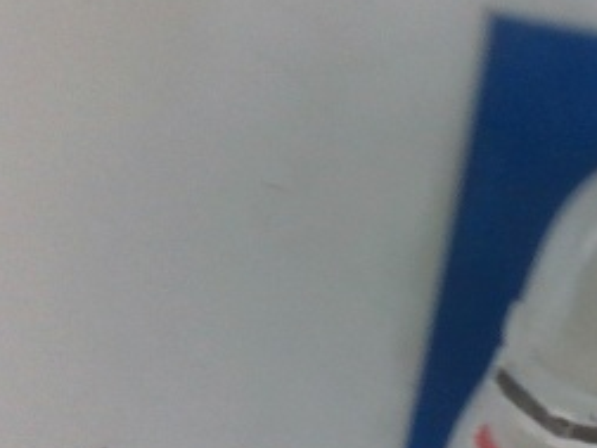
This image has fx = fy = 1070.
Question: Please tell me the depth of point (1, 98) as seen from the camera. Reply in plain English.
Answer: That's 14.4 inches.

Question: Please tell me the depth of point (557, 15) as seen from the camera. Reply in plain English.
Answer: That's 11.5 inches.

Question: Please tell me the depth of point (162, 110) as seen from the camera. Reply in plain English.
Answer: That's 13.5 inches.

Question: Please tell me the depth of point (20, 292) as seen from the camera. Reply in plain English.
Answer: That's 14.4 inches.

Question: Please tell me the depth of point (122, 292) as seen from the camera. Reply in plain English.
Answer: That's 13.8 inches.

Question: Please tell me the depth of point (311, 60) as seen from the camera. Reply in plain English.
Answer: That's 12.6 inches.

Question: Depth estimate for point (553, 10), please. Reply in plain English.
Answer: It's 11.5 inches away.

